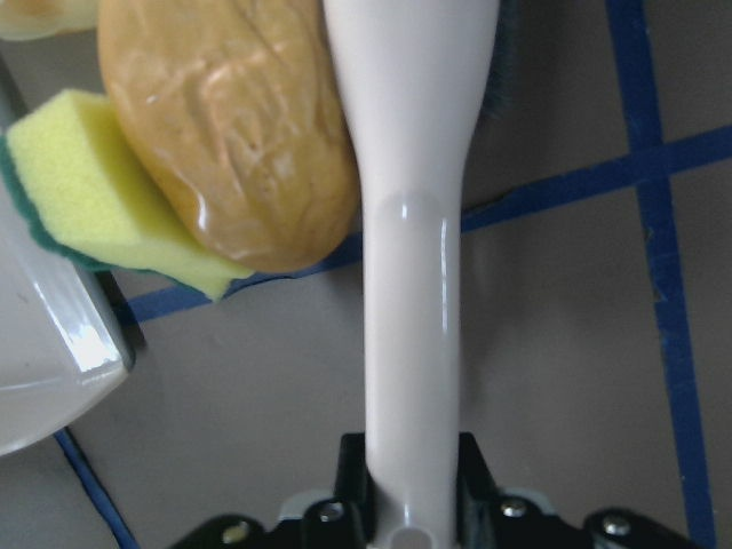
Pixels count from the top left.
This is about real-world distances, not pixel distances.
The distance separating the spot at 403,429 and the spot at 319,351 is roughly 75 millimeters.
Measured from the camera, the spot at 403,429 is 129 millimeters away.
The distance from the spot at 29,315 to the spot at 183,97 is 131 millimeters.
The range from the camera to the spot at 24,508 is 243 millimeters.
Looking at the spot at 319,351 and the spot at 183,97, the camera sits closer to the spot at 183,97.
From the viewpoint of this photo, the spot at 54,398 is 212 millimeters away.
The distance from the camera to the spot at 29,315 is 203 millimeters.
Along the camera's viewing axis, the spot at 174,526 is 238 millimeters out.
